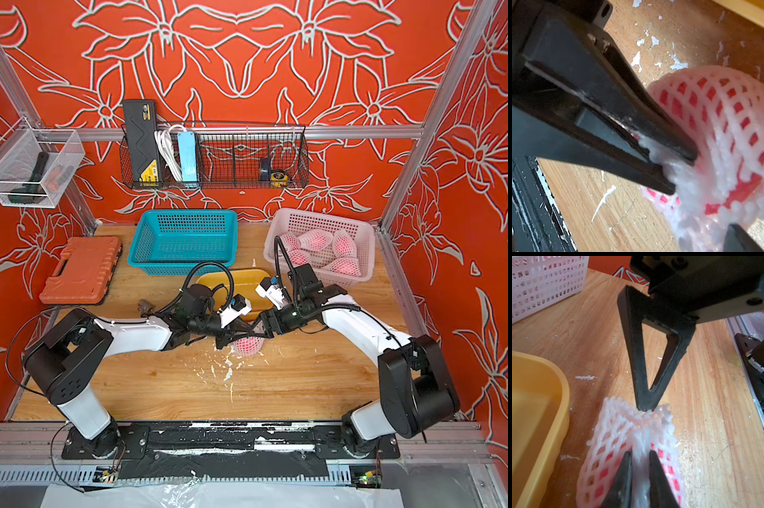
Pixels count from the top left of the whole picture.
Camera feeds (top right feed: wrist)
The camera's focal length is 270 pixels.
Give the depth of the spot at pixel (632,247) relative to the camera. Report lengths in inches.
10.1 in.

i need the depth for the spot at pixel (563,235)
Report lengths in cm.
32.6 cm.

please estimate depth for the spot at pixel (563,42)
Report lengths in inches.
3.9 in.

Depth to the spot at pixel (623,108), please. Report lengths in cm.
11.0 cm.

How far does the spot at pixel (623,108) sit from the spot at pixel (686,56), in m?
0.119 m.

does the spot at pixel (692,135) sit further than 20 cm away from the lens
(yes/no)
No.

